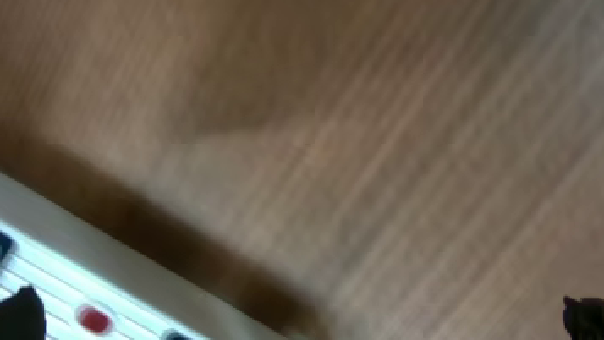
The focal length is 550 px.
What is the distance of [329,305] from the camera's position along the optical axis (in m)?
0.15

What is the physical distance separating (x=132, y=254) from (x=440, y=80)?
8.8 centimetres

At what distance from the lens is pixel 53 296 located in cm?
12.8

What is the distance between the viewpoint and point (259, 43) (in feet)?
0.43

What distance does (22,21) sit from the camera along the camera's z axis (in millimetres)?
134

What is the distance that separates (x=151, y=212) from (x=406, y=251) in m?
0.07

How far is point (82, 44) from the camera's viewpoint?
0.14 meters

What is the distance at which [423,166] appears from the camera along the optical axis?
0.14 metres

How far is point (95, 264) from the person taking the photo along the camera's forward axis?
0.429 feet

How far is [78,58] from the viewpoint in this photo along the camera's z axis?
135 millimetres

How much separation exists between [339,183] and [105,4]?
0.07m

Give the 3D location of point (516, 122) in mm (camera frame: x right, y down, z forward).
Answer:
(53, -12, 135)

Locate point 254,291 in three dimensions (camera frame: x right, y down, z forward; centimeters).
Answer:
(-1.2, 3.2, 14.9)

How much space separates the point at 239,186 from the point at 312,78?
3.3 cm

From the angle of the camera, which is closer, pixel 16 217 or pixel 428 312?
pixel 16 217

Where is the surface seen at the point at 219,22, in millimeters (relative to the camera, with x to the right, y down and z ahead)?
(-20, -36, 131)

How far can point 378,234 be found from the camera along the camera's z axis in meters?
0.14

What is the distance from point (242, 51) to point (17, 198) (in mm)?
65

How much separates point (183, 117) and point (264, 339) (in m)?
0.06
